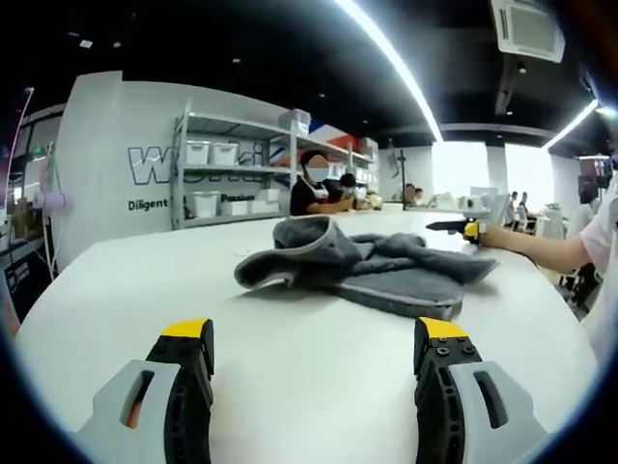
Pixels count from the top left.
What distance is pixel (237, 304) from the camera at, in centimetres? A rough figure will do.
It's about 20 cm away.

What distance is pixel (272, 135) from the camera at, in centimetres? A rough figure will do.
It's about 281 cm away.

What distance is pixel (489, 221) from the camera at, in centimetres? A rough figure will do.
It's about 37 cm away.

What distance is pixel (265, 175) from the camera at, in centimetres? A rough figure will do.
It's about 317 cm away.

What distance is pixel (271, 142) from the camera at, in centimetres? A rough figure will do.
It's about 317 cm away.

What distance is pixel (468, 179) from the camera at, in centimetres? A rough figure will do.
It's about 428 cm away.

